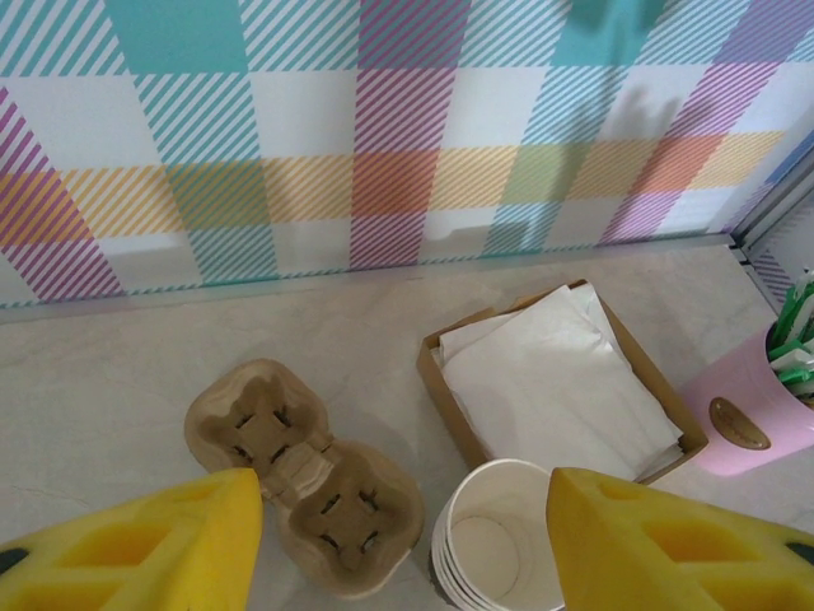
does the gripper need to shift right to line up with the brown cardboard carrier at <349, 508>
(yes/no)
no

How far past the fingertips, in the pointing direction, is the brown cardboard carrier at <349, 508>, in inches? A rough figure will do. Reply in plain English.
In the pointing direction, the distance still to close between the jaws and the brown cardboard carrier at <349, 508> is 10in.

